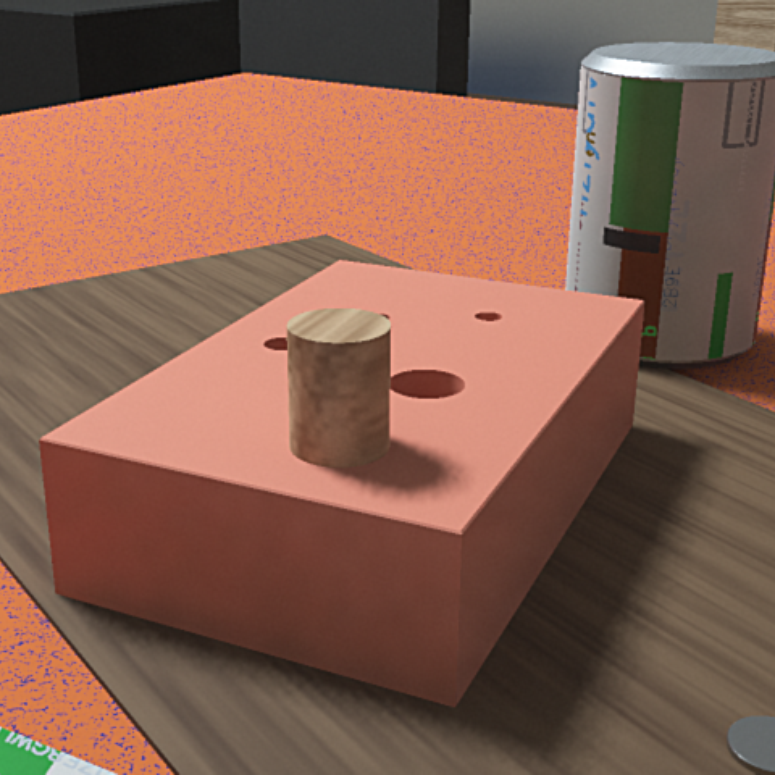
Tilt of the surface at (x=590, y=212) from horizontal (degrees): 90
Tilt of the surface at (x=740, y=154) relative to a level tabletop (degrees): 90
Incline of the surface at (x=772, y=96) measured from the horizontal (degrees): 90
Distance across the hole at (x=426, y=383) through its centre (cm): 2
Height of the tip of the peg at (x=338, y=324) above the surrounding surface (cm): 3
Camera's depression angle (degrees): 22
